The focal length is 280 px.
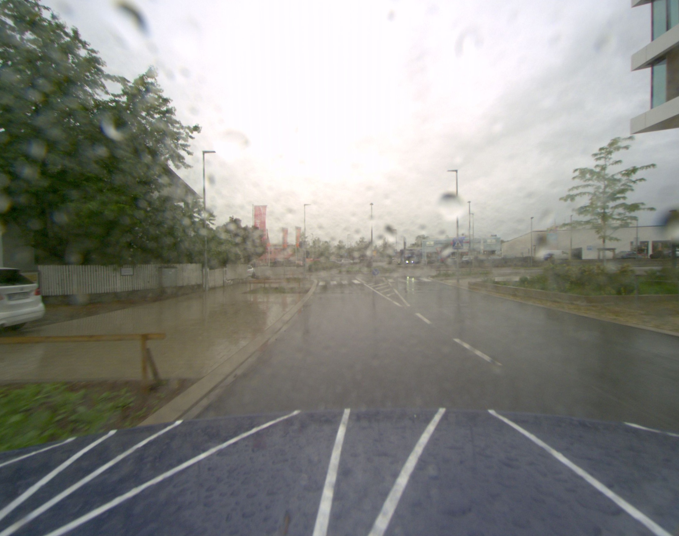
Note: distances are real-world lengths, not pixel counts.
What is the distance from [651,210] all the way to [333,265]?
2179 inches

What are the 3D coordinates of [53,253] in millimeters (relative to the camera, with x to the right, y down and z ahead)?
(-11305, -553, 11459)

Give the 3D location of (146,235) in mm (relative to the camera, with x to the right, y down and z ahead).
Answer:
(-9437, -1566, 14074)

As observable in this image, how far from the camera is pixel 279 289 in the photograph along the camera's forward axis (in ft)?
62.0

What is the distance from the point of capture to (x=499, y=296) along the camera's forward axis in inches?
480

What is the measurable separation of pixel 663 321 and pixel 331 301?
10.5 metres

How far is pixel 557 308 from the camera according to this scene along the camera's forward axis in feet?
28.8

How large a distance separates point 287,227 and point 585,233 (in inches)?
2476

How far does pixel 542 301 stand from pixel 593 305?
5.66ft

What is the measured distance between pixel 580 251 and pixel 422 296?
4920cm

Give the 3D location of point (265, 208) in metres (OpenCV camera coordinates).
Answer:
(-8.09, -6.43, 30.83)

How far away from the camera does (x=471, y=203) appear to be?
3082 cm

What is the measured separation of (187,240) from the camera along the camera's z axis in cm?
1722

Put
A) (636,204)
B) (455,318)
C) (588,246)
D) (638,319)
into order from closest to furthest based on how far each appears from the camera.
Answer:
(638,319)
(636,204)
(455,318)
(588,246)

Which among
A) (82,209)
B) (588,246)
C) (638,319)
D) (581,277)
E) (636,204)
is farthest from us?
(588,246)

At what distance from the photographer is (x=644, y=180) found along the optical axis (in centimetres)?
1033

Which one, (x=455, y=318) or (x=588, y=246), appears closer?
(x=455, y=318)

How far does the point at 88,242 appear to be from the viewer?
12.9 m

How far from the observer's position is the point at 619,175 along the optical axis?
11.3m

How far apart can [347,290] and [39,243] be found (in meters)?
60.5

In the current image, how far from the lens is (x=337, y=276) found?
3532cm

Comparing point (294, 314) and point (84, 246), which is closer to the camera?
point (294, 314)

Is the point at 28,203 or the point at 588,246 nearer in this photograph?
the point at 28,203
